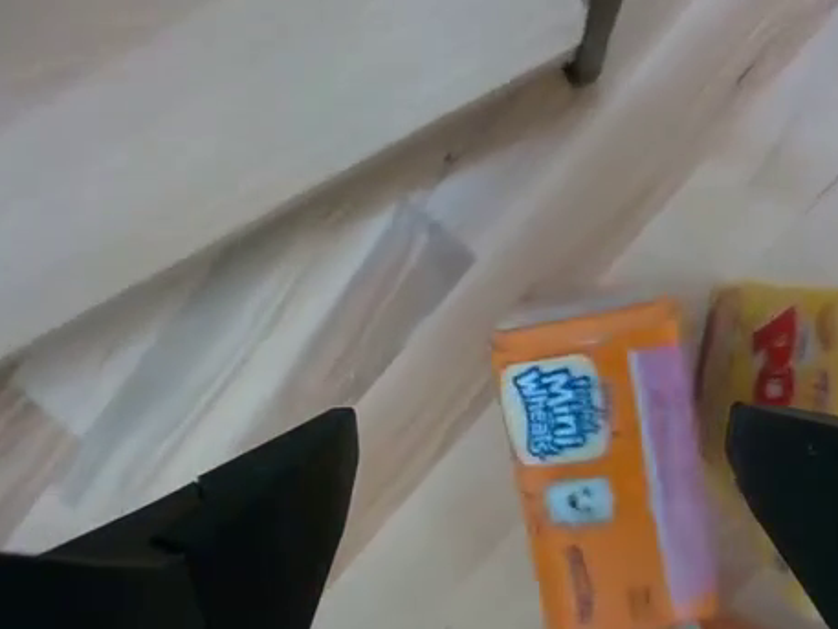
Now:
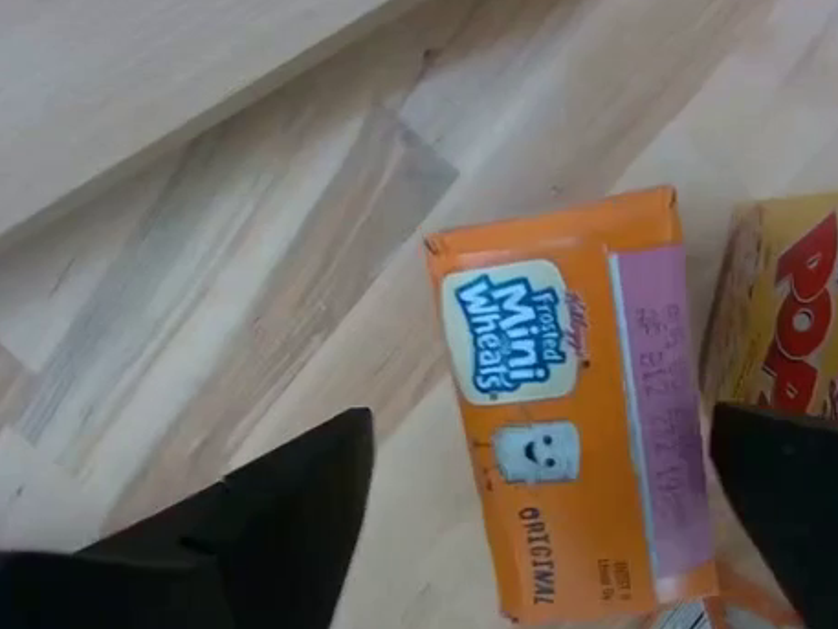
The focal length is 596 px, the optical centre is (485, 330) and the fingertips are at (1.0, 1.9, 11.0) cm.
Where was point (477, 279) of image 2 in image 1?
[530, 369]
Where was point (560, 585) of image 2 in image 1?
[597, 609]
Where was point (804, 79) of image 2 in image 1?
[768, 177]
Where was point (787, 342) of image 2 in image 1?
[763, 403]
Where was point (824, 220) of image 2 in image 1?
[786, 310]
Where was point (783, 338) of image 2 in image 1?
[761, 401]
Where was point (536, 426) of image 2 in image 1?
[577, 481]
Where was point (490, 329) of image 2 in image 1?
[540, 407]
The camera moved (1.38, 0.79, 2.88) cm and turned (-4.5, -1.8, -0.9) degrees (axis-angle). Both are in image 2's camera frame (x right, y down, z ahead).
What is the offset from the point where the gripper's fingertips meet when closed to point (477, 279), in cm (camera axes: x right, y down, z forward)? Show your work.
In image 1: (530, 369)
Lens distortion: small
Without the rotation = (530, 369) rotated by (4.5, 1.8, 0.9) degrees = (549, 323)
Disparity in x = 549 - 477 = 72 px
Pixels from centre = 549 - 485 = 64 px
Depth = (focal length * move right - pixels from centre * move ahead) / disparity = (596 * 1.38 - 64 * 2.88) / 72 = (822.48 - 184.32) / 72 = 638.16 / 72 = 8.9 cm
Right of the camera = (x - centre x) * depth / focal length = (477 - 485) * 8.9 / 596 = -0.1 cm
Down from the camera = (y - centre y) * depth / focal length = (279 - 330) * 8.9 / 596 = -0.8 cm
From the fingertips = (right, down, depth) - fingertips = (-0.1, -0.8, 8.9) - (1.0, 1.9, 11.0) = (-1.1, -2.7, -2.1) cm
Would closing now pinch that exact spot? no
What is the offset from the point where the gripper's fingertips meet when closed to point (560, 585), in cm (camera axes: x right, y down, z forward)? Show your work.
In image 1: (597, 609)
Lens distortion: small
Without the rotation = (597, 609) rotated by (4.5, 1.8, 0.9) degrees = (609, 557)
Disparity in x = 609 - 560 = 49 px
Pixels from centre = 609 - 485 = 124 px
Depth = (focal length * move right - pixels from centre * move ahead) / disparity = (596 * 1.38 - 124 * 2.88) / 49 = (822.48 - 357.12) / 49 = 465.36 / 49 = 9.5 cm
Right of the camera = (x - centre x) * depth / focal length = (560 - 485) * 9.5 / 596 = 1.2 cm
Down from the camera = (y - centre y) * depth / focal length = (585 - 330) * 9.5 / 596 = 4.1 cm
From the fingertips = (right, down, depth) - fingertips = (1.2, 4.1, 9.5) - (1.0, 1.9, 11.0) = (0.2, 2.2, -1.5) cm
Would closing now pinch that exact spot? maybe
